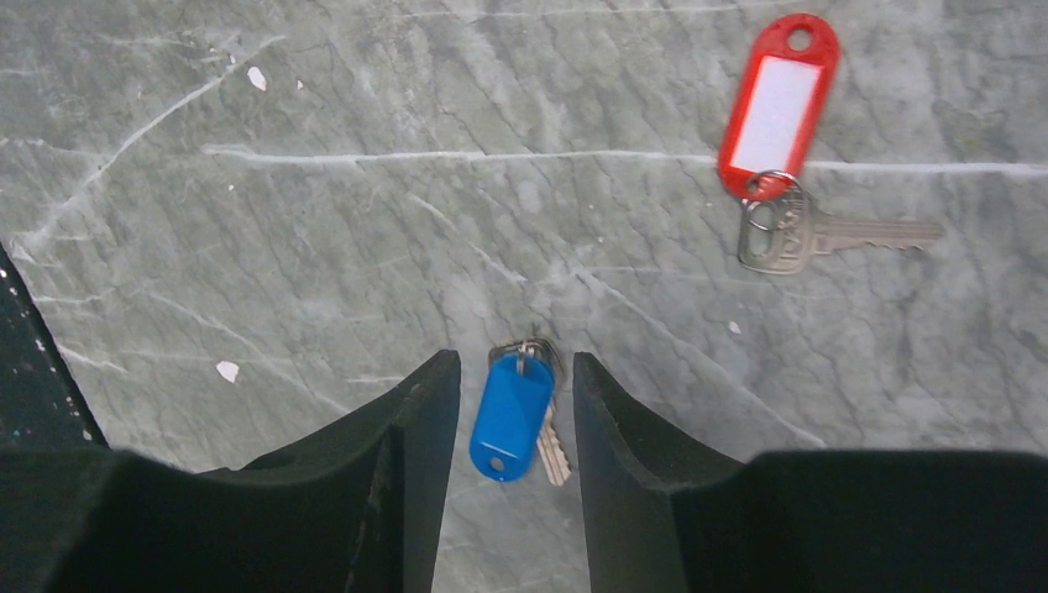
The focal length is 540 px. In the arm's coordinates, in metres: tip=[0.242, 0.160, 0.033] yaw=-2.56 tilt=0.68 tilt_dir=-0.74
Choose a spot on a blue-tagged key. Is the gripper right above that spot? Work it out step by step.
Blue-tagged key: at (525, 363)
Spot straight below the gripper: (532, 334)
Offset right in the image ~ -0.001 m
Offset up in the image ~ -0.009 m
Image right, in the arm's axes = (cos(yaw), sin(yaw)) = (cos(-2.56), sin(-2.56)) = (-0.836, -0.549)
Image up, in the arm's axes = (-sin(yaw), cos(yaw)) = (0.549, -0.836)
Move = offset right * image right + offset up * image up = -0.001 * (-0.836, -0.549) + (-0.009) * (0.549, -0.836) = (-0.004, 0.008) m
New position = tip + move = (0.242, 0.160) + (-0.004, 0.008) = (0.238, 0.168) m
Length of the move = sqrt((-0.004)**2 + 0.008**2) = 0.009 m
Lined up (within 0.02 m)? 0.009 < 0.02, so yes
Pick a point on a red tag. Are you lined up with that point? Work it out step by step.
Red tag: at (784, 89)
Spot straight below the gripper: (532, 334)
Offset right in the image ~ 0.069 m
Offset up in the image ~ 0.073 m
Image right, in the arm's axes = (cos(yaw), sin(yaw)) = (cos(-2.56), sin(-2.56)) = (-0.836, -0.549)
Image up, in the arm's axes = (-sin(yaw), cos(yaw)) = (0.549, -0.836)
Move = offset right * image right + offset up * image up = 0.069 * (-0.836, -0.549) + 0.073 * (0.549, -0.836) = (-0.018, -0.099) m
New position = tip + move = (0.242, 0.160) + (-0.018, -0.099) = (0.224, 0.061) m
Length of the move = sqrt((-0.018)**2 + (-0.099)**2) = 0.101 m
Lined up (within 0.02 m)? 0.101 >= 0.02, so no
